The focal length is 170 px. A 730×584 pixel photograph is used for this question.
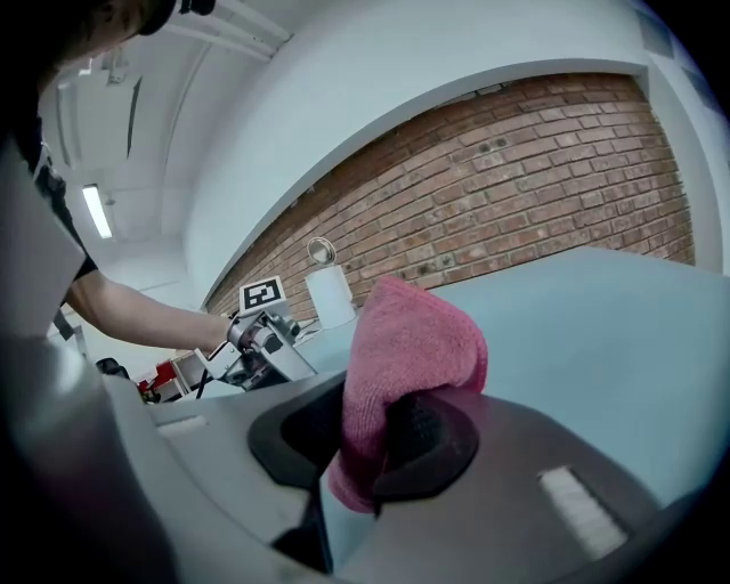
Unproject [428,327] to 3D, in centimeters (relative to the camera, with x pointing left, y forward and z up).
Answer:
(-3.5, 9.3, -2.2)

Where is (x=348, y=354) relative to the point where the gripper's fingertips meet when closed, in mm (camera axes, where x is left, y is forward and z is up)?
(32, 255, -89)

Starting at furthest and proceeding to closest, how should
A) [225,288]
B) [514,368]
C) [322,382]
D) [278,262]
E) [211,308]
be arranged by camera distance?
[211,308]
[225,288]
[278,262]
[514,368]
[322,382]

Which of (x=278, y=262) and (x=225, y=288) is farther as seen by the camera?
(x=225, y=288)

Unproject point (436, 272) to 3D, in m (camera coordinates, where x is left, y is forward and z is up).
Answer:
(-0.266, 0.626, 0.065)

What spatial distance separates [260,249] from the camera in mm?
1156

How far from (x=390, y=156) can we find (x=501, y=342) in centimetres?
73.5

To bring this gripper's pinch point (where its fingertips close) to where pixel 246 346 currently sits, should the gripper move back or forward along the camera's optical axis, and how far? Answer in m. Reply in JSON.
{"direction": "forward", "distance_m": 0.083}

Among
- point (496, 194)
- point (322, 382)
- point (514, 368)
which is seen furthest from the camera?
point (496, 194)

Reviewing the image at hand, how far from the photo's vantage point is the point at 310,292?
0.626 meters

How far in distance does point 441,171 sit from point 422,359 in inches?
27.03

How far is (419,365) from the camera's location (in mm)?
83

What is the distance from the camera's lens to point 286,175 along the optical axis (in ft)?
2.311

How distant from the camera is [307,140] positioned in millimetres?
606

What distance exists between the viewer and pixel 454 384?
0.258 ft

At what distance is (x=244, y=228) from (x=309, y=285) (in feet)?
2.680

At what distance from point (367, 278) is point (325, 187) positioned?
0.502 metres

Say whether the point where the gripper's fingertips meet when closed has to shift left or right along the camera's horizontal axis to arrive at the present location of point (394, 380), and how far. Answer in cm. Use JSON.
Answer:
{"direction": "right", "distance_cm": 2.1}

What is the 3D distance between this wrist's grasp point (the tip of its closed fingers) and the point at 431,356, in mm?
50

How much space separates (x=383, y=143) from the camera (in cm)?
58.8

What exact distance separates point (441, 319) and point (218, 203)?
1.910 m

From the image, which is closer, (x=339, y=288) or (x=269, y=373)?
(x=269, y=373)

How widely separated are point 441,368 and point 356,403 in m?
0.048

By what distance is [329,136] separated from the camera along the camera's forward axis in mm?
554

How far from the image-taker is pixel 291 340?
247mm

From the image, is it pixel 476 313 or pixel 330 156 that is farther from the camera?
pixel 330 156

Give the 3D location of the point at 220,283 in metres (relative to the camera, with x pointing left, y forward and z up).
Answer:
(1.854, 1.813, 0.071)
